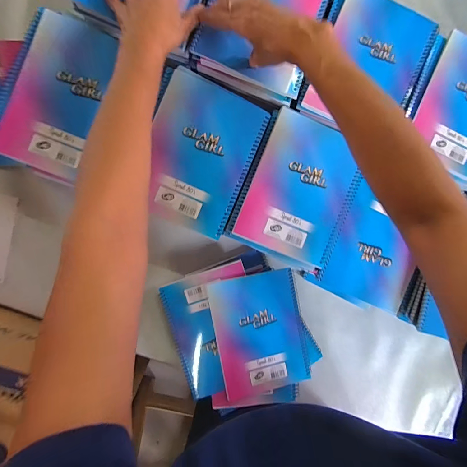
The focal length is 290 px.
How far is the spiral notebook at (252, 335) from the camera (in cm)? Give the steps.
Edge pixels: (247, 275), (267, 391)
Real span ~ 20.1 cm
Span in pixels = sqrt((267 - 247)**2 + (391 - 275)**2) = 118 px
Depth = focal length * real span / span in pixels = 290 * 20.1 / 118 = 49.4 cm
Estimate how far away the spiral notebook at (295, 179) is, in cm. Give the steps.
Edge pixels: (324, 123), (272, 255)
Real span ~ 21.0 cm
Span in pixels = sqrt((324 - 272)**2 + (255 - 123)**2) = 142 px
Depth = focal length * real span / span in pixels = 290 * 21.0 / 142 = 42.9 cm
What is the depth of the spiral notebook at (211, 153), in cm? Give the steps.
Edge pixels: (226, 89), (171, 218)
Real span ~ 19.8 cm
Span in pixels = sqrt((226 - 171)**2 + (218 - 89)**2) = 140 px
Depth = focal length * real span / span in pixels = 290 * 19.8 / 140 = 41.0 cm
